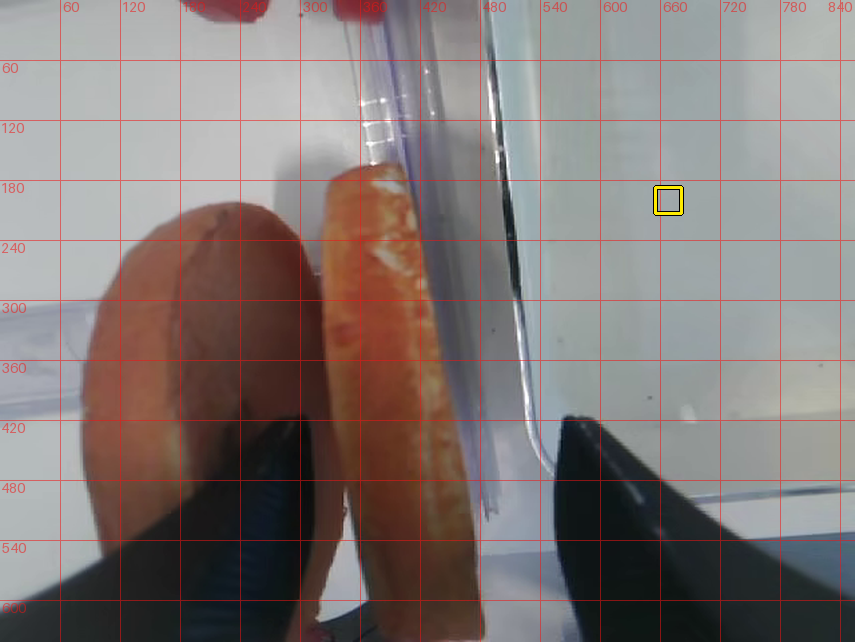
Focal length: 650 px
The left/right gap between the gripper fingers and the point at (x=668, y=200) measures 0.064 meters right.
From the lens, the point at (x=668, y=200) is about 0.177 meters away.
